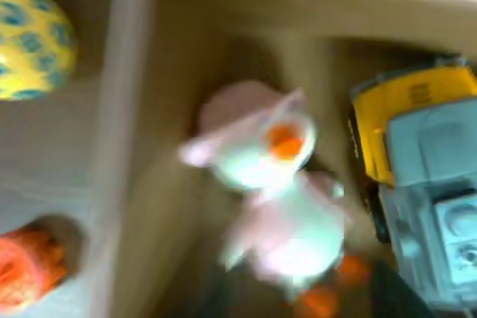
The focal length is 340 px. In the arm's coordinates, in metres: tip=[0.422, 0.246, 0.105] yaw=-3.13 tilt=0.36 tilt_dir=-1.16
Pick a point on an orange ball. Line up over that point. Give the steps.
Orange ball: pixel (17, 267)
Spot straight below the gripper: (311, 216)
Gap right in the picture ≈ -0.191 m
Gap up in the picture ≈ -0.051 m
Picture right, in the arm's axes = (cos(yaw), sin(yaw)) = (cos(-3.13), sin(-3.13)) = (-1.000, -0.012)
Picture up, in the arm's axes = (-sin(yaw), cos(yaw)) = (0.012, -1.000)
Move = gap right * picture right + gap up * picture up = -0.191 * (-1.000, -0.012) + (-0.051) * (0.012, -1.000) = (0.190, 0.053) m
Target = tip + move = (0.422, 0.246) + (0.190, 0.053) = (0.612, 0.299) m
Distance to move = sqrt(0.190^2 + 0.053^2) = 0.197 m
Lined up before the move (within 0.02 m)? 0.197 >= 0.02, so no
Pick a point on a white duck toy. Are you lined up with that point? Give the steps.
White duck toy: pixel (273, 211)
Spot straight below the gripper: (311, 216)
Gap right in the picture ≈ -0.018 m
Gap up in the picture ≈ 0.002 m
Picture right, in the arm's axes = (cos(yaw), sin(yaw)) = (cos(-3.13), sin(-3.13)) = (-1.000, -0.012)
Picture up, in the arm's axes = (-sin(yaw), cos(yaw)) = (0.012, -1.000)
Move = gap right * picture right + gap up * picture up = -0.018 * (-1.000, -0.012) + 0.002 * (0.012, -1.000) = (0.018, -0.002) m
Target = tip + move = (0.422, 0.246) + (0.018, -0.002) = (0.440, 0.244) m
Distance to move = sqrt(0.018^2 + (-0.002)^2) = 0.018 m
Lined up (within 0.02 m)? 0.018 < 0.02, so yes
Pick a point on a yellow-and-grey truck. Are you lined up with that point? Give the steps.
Yellow-and-grey truck: pixel (446, 181)
Spot straight below the gripper: (311, 216)
Gap right in the picture ≈ 0.052 m
Gap up in the picture ≈ 0.023 m
Picture right, in the arm's axes = (cos(yaw), sin(yaw)) = (cos(-3.13), sin(-3.13)) = (-1.000, -0.012)
Picture up, in the arm's axes = (-sin(yaw), cos(yaw)) = (0.012, -1.000)
Move = gap right * picture right + gap up * picture up = 0.052 * (-1.000, -0.012) + 0.023 * (0.012, -1.000) = (-0.052, -0.024) m
Target = tip + move = (0.422, 0.246) + (-0.052, -0.024) = (0.370, 0.222) m
Distance to move = sqrt((-0.052)^2 + (-0.024)^2) = 0.057 m
Lined up (within 0.02 m)? 0.057 >= 0.02, so no
